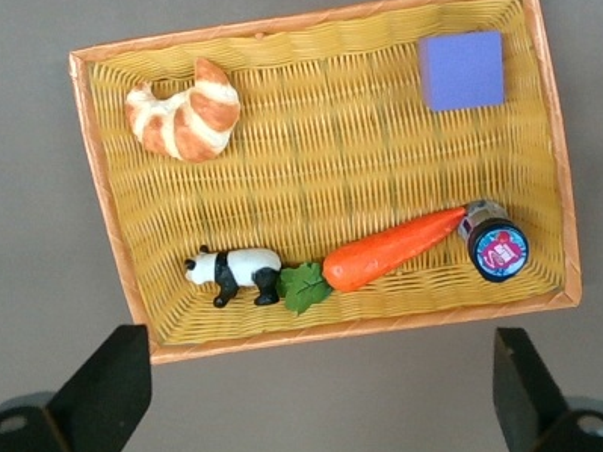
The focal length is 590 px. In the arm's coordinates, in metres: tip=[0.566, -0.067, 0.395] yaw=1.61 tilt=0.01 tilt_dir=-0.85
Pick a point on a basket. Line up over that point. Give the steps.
Basket: pixel (339, 156)
Where the gripper would land: (352, 167)
Offset right in the image ≈ -0.013 m
Offset up in the image ≈ 0.011 m
Image right, in the arm's axes = (cos(yaw), sin(yaw)) = (cos(1.61), sin(1.61)) = (-0.039, 0.999)
Image up, in the arm's axes = (-sin(yaw), cos(yaw)) = (-0.999, -0.039)
Move = offset right · image right + offset up · image up = -0.013 · (-0.039, 0.999) + 0.011 · (-0.999, -0.039) = (-0.010, -0.013) m
Target = tip + move = (0.566, -0.067) + (-0.010, -0.013) = (0.556, -0.080) m
Distance to move = √((-0.010)² + (-0.013)²) = 0.016 m
Lined up to begin with (within 0.02 m)? 0.016 < 0.02, so yes
